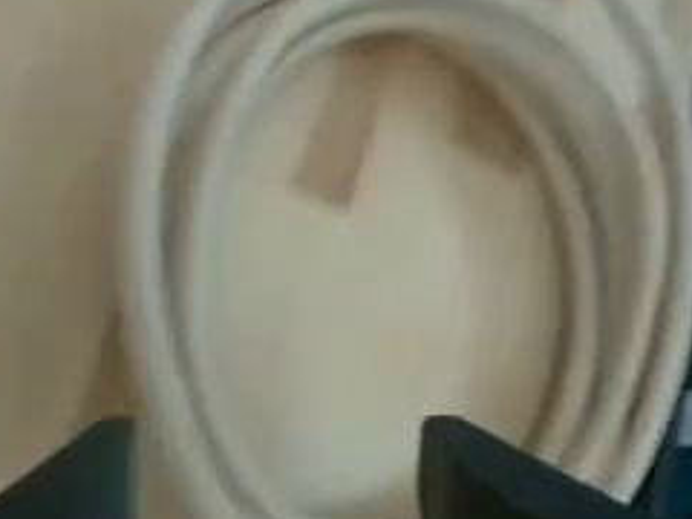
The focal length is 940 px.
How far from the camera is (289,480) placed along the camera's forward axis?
188mm

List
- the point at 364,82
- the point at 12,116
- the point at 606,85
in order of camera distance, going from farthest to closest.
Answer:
the point at 606,85 → the point at 364,82 → the point at 12,116

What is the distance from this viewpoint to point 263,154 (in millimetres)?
188

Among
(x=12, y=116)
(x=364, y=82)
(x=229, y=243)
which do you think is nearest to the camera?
(x=12, y=116)

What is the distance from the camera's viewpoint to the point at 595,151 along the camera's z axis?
24.4 centimetres

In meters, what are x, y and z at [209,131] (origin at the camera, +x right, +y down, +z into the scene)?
(-0.025, -0.023, 0.170)

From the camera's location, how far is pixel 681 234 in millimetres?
238

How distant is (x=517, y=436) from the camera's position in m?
0.227

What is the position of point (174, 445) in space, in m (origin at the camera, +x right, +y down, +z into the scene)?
(-0.028, 0.031, 0.151)

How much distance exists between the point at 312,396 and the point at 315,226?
35 millimetres

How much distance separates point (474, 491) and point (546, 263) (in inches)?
5.90

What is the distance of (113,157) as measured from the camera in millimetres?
168

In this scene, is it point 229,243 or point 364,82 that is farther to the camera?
point 364,82

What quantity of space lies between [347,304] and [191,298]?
4.7 centimetres

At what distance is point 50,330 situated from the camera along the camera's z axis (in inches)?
6.29

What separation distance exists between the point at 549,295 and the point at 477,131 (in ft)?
0.145

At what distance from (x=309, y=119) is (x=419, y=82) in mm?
31

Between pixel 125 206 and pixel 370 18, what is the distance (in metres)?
0.075

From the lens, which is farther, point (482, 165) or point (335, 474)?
point (482, 165)

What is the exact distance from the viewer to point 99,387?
16.5 cm

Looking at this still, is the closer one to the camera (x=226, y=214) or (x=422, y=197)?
(x=226, y=214)

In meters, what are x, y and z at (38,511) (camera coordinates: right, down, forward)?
(-0.026, 0.021, 0.075)

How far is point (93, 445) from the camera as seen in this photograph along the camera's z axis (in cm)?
9.2
